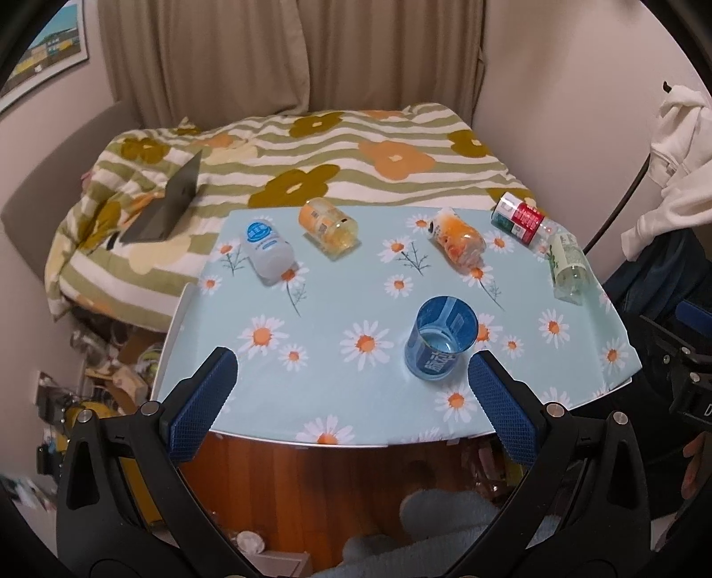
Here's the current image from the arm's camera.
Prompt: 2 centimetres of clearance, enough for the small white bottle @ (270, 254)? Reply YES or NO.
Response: NO

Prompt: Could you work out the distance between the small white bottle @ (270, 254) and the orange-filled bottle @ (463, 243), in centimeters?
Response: 26.9 centimetres

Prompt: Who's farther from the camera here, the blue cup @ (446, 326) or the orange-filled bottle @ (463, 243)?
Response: the orange-filled bottle

